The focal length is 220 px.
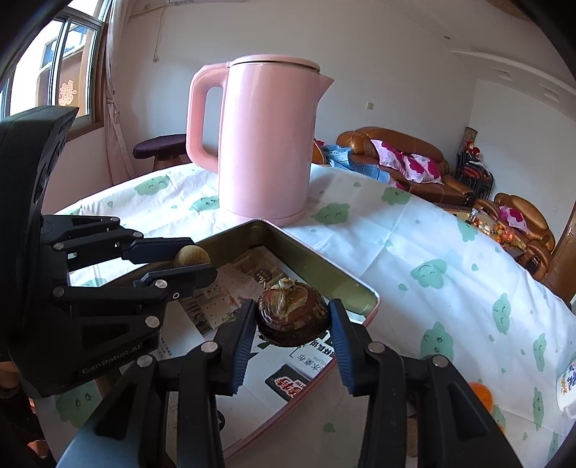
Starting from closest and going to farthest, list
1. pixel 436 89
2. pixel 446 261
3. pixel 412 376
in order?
pixel 412 376 → pixel 446 261 → pixel 436 89

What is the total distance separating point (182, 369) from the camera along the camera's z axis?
6.1 centimetres

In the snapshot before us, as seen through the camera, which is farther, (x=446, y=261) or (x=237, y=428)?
(x=446, y=261)

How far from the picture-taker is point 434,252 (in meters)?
0.276

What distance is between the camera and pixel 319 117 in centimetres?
221.3

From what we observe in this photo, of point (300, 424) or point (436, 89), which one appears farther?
point (436, 89)

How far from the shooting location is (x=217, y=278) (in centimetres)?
21.4

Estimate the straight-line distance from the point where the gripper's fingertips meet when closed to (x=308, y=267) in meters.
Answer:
0.085

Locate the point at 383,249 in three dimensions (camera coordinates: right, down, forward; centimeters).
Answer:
(13.1, 0.2, 29.5)

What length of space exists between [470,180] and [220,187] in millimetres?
4017

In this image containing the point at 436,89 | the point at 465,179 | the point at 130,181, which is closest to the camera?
the point at 130,181

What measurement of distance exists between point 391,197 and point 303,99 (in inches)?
8.06

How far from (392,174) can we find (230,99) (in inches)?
80.07

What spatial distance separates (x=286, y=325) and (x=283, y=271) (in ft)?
0.431

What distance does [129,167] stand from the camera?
1.637 meters

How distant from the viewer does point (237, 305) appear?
0.193m

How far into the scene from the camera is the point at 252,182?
0.272m

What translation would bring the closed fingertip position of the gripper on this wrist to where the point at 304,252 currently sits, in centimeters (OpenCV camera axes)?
(1.2, -3.2, 7.9)

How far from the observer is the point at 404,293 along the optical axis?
0.231 meters

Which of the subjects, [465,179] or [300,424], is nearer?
[300,424]

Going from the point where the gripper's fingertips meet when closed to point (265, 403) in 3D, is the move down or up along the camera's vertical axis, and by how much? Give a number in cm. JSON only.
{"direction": "down", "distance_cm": 7.1}

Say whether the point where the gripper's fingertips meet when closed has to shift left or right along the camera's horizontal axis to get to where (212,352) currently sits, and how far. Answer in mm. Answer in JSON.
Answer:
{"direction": "left", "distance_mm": 31}

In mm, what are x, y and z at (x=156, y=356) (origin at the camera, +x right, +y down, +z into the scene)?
(-107, 86, 136)

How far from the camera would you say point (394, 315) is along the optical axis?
0.667ft

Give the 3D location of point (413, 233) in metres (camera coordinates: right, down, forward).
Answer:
(0.184, -0.022, 0.294)

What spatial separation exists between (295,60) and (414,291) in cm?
30.5

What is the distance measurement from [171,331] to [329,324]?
0.135 meters
